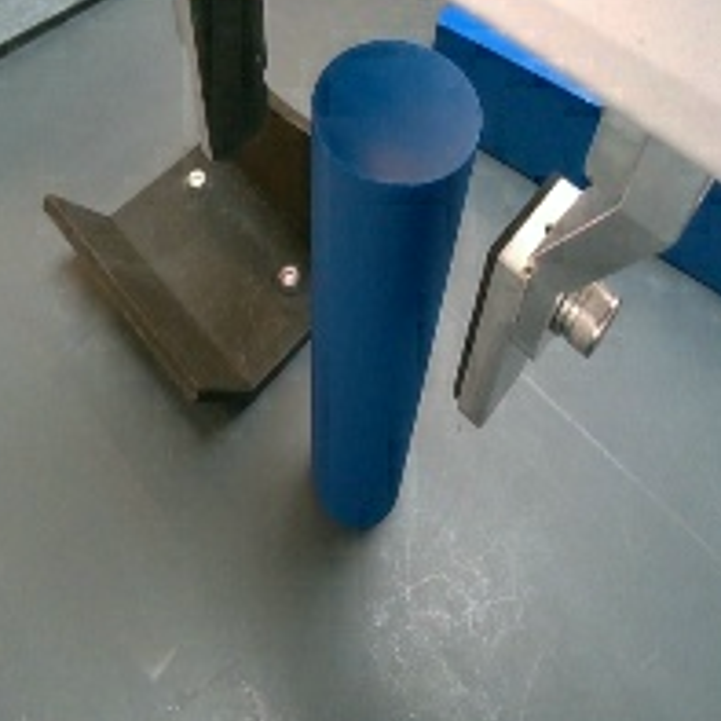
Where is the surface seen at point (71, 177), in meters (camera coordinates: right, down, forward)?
(-0.171, -0.081, 0.323)

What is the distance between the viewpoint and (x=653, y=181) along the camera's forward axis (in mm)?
91

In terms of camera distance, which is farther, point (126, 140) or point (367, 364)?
point (126, 140)

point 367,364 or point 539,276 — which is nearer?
point 539,276

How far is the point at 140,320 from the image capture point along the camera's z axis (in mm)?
241

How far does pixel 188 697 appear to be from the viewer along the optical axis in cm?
21.4

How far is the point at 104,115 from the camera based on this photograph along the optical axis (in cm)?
34.7

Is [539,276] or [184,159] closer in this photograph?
[539,276]

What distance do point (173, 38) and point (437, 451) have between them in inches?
11.21

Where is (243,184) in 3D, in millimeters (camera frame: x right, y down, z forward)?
(-66, -75, 318)

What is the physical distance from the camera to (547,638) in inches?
9.21

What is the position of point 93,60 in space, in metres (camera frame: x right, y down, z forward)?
(-0.180, -0.152, 0.369)

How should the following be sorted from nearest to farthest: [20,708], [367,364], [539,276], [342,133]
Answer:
[539,276] → [342,133] → [367,364] → [20,708]

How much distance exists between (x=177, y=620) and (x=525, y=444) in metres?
0.163

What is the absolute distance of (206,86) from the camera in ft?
0.484

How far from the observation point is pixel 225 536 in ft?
0.792

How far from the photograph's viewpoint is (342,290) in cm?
15.8

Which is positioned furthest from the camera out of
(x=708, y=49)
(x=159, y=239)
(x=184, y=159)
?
(x=184, y=159)

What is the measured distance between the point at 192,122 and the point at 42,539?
20.7 centimetres

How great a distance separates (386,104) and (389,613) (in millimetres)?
155

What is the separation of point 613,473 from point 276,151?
0.198 metres

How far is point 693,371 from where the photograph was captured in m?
0.294

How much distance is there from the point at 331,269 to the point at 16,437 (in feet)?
0.607
